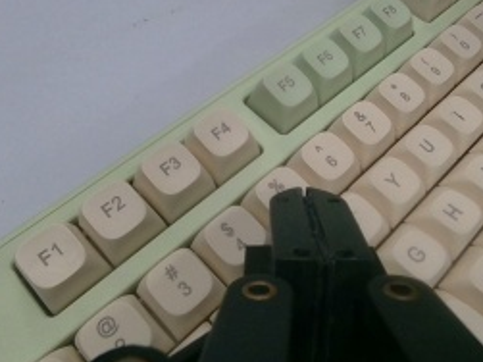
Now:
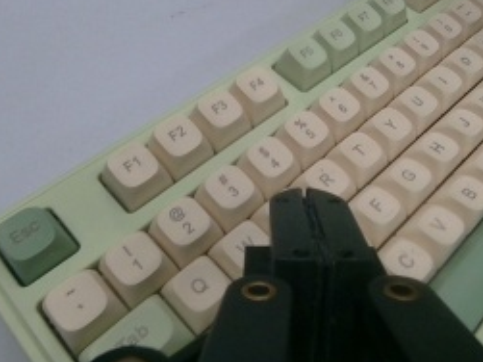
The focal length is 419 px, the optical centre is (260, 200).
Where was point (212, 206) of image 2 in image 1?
[158, 310]
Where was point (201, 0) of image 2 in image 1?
[168, 5]
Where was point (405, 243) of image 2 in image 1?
hidden
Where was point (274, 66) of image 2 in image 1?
[246, 100]
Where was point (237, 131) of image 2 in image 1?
[196, 195]
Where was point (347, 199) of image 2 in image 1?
hidden
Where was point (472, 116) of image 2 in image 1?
out of view
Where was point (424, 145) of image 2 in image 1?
[436, 208]
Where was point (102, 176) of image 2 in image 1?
[15, 265]
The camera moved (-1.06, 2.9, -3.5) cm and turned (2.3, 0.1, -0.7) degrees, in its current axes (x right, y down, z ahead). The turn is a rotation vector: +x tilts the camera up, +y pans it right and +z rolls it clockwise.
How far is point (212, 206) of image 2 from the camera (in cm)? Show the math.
Match in image 1: (158, 310)
Lens distortion: small
Without the rotation = (158, 310) rotated by (-2.3, -0.1, 0.7) degrees = (155, 327)
Shift in y = 327 - 206 = 121 px
Pixels from centre = 327 - 200 = 127 px
Depth = (focal length * move down - pixels from centre * move ahead) / shift = (419 * 2.9 - 127 * (-3.5)) / 121 = (1215.1 - (-444.5)) / 121 = 1659.6 / 121 = 13.7 cm
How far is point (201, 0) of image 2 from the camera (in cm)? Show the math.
Match in image 1: (168, 5)
Lens distortion: small
Without the rotation = (168, 5) rotated by (-2.3, -0.1, 0.7) degrees = (171, 24)
Shift in x = 171 - 201 = -30 px
Pixels from centre = 171 - 260 = -89 px
Depth = (focal length * move right - pixels from centre * move ahead) / shift = (419 * (-1.06) - (-89) * (-3.5)) / (-30) = (-444.14 - 311.5) / (-30) = -755.64 / (-30) = 25.2 cm
